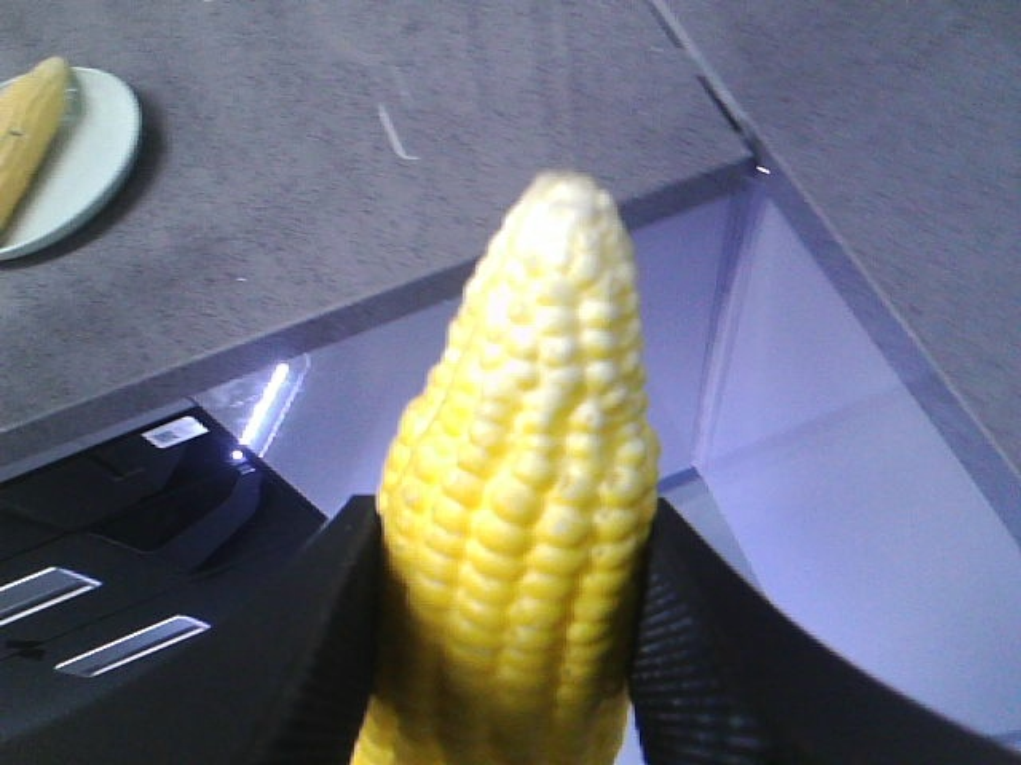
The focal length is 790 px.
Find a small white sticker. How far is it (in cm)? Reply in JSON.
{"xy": [185, 429], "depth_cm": 53.1}
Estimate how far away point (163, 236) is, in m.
0.59
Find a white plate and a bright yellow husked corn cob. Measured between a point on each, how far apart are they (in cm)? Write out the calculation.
White plate: at (93, 147), depth ≈ 57.8 cm
Bright yellow husked corn cob: at (519, 486), depth ≈ 9.5 cm
Offset across the image ≈ 34.6 cm
Depth offset = 57.8 - 9.5 = 48.3 cm
Total distance = √(offset across the image² + depth offset²) = √(34.6² + 48.3²) = 59.4 cm
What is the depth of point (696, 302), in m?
0.66
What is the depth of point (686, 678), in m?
0.09
